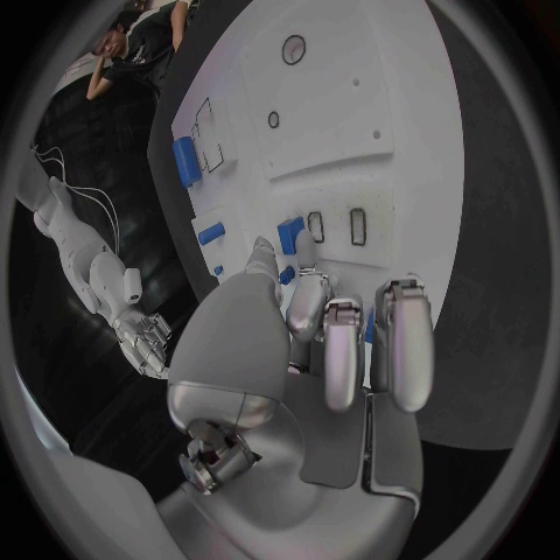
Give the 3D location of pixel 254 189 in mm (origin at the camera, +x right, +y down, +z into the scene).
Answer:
(-31, -82, 163)

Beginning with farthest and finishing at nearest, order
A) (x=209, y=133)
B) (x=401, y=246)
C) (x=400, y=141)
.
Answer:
(x=209, y=133), (x=401, y=246), (x=400, y=141)

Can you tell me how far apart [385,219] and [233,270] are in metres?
0.208

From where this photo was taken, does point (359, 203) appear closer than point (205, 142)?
Yes

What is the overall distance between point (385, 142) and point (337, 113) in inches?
1.43

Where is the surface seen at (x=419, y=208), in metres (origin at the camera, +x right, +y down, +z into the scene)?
(0.095, -0.041, 0.082)

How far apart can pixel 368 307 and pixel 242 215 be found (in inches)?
6.56

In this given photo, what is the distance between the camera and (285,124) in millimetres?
107

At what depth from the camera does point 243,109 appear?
0.122 m

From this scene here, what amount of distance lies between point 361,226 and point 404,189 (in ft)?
0.130

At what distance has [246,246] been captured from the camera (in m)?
0.208

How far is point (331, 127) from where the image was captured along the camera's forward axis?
8.9 centimetres

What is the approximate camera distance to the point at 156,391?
1.846 feet

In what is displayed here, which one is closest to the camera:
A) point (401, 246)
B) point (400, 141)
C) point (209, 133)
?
point (400, 141)

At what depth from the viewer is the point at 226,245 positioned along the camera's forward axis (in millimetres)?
224

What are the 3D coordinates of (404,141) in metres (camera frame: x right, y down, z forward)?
(0.080, -0.074, 0.070)

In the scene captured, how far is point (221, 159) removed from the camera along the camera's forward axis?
14.6cm

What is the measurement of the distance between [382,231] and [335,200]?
4.0cm

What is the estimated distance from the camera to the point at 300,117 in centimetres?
9.8

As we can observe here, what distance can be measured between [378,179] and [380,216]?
0.022 metres

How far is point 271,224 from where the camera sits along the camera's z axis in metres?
0.161

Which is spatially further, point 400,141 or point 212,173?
point 212,173
